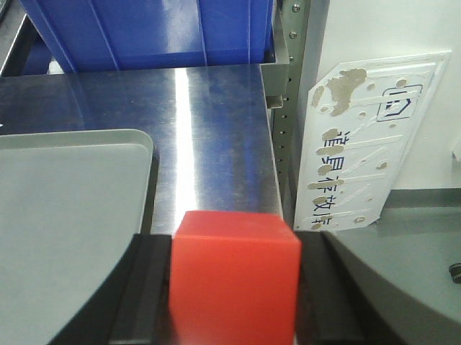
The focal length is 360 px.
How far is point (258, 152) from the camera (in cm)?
40.9
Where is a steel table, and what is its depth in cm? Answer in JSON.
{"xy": [216, 129], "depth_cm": 43.6}
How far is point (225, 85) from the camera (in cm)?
49.5
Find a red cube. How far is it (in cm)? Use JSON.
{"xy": [235, 277], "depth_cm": 8.4}
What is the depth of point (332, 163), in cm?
99.0
